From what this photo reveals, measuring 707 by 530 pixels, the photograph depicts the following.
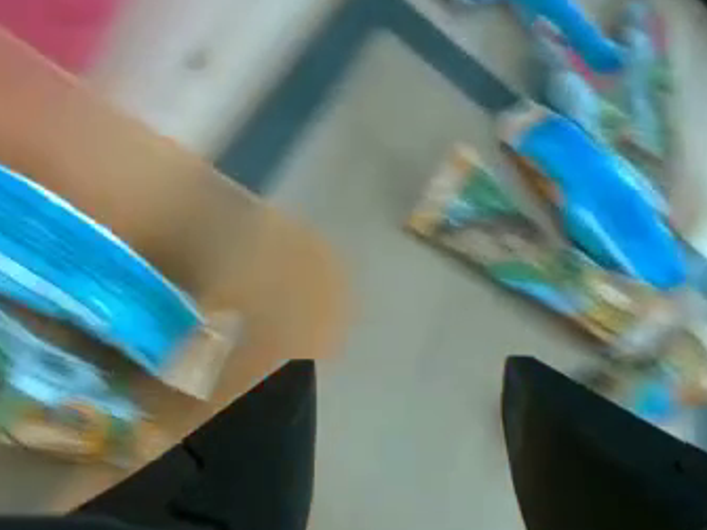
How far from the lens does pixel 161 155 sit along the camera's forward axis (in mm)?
197

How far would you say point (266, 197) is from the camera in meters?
0.282

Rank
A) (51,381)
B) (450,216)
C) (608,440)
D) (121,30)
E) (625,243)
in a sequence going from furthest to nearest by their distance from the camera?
(625,243) > (450,216) > (121,30) > (51,381) > (608,440)

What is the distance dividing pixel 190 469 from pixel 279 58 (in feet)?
0.875

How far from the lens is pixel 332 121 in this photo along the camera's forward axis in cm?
31.0

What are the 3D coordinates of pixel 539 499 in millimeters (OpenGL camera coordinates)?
(25, -31, -90)

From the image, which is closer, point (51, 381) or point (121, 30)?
point (51, 381)

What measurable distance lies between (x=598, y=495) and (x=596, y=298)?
0.866ft

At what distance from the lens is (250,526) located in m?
0.064

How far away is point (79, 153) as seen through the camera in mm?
212

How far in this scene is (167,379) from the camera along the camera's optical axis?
21.2cm

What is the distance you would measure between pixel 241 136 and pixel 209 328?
3.67 inches

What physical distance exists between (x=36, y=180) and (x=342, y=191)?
123 millimetres

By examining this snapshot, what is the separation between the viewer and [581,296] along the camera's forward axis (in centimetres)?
32.0

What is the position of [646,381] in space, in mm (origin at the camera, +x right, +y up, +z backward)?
(137, -54, -317)

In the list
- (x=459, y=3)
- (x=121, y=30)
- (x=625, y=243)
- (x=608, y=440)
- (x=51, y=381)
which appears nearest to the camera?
(x=608, y=440)

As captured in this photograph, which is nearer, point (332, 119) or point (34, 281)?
point (34, 281)

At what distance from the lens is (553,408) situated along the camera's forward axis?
0.084 metres

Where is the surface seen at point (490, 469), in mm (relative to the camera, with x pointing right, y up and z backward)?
(58, -86, -285)

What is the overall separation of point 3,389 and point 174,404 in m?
0.050

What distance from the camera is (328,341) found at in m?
0.271

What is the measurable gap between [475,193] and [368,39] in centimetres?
9.7
